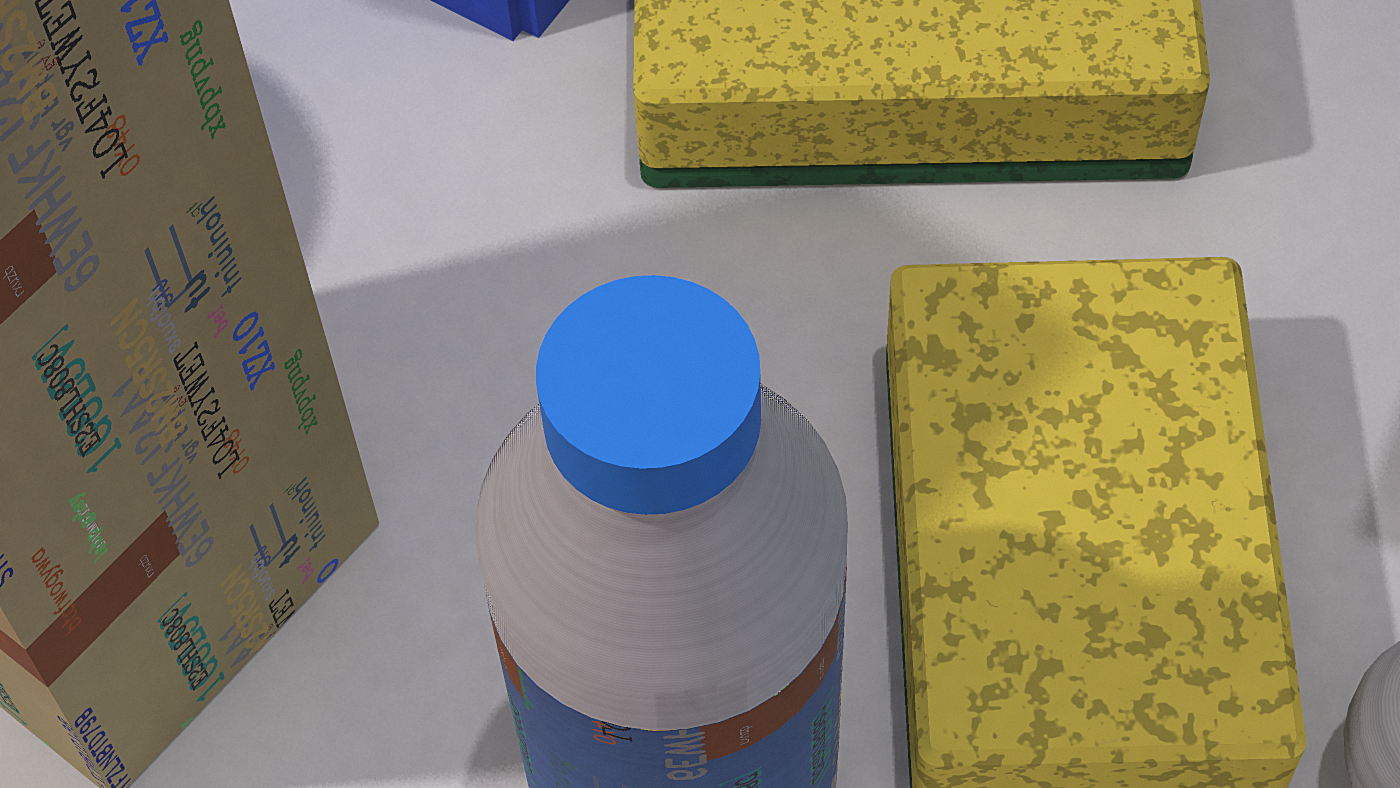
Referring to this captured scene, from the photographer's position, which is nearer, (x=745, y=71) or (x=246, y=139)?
(x=246, y=139)

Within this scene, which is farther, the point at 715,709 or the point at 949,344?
the point at 949,344

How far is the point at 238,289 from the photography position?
410 millimetres

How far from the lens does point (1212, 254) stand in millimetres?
527

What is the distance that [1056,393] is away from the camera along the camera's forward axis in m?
0.48

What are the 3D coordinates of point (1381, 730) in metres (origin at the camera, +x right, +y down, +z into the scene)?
(0.113, 0.056, 0.439)

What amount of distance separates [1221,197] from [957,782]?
0.15 m

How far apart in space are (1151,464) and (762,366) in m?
0.09

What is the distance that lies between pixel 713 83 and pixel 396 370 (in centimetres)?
8.4

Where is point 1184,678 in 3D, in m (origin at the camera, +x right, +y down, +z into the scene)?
(0.082, 0.048, 0.447)

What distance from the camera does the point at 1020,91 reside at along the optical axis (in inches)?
20.11

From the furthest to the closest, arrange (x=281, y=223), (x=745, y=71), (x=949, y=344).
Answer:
1. (x=745, y=71)
2. (x=949, y=344)
3. (x=281, y=223)

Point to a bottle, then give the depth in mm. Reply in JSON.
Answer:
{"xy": [665, 556], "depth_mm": 363}

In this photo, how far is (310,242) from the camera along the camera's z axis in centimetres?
53.4

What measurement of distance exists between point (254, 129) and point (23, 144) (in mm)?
50

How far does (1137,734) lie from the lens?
44.2 centimetres

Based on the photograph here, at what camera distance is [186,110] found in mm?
372

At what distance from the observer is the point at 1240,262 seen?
1.725 ft
